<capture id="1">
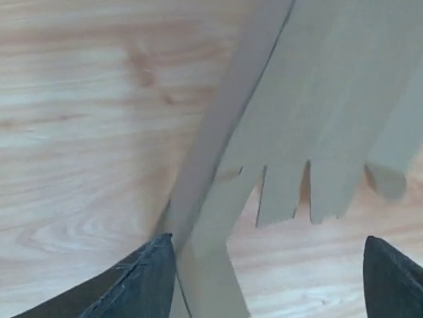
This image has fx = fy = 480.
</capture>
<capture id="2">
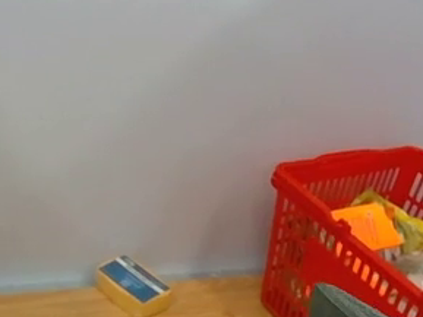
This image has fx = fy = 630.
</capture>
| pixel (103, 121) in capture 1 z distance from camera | 0.369 metres |
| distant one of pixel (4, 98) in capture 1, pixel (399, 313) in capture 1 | pixel (4, 98) in capture 1 |
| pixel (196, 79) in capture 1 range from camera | 0.381 metres |
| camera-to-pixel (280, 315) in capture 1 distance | 0.372 metres |
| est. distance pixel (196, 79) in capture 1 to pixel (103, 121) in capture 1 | 0.077 metres |
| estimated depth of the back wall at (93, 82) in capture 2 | 0.838 metres |
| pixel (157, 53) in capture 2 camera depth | 0.857 metres |
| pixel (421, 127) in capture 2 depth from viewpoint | 1.113 metres |
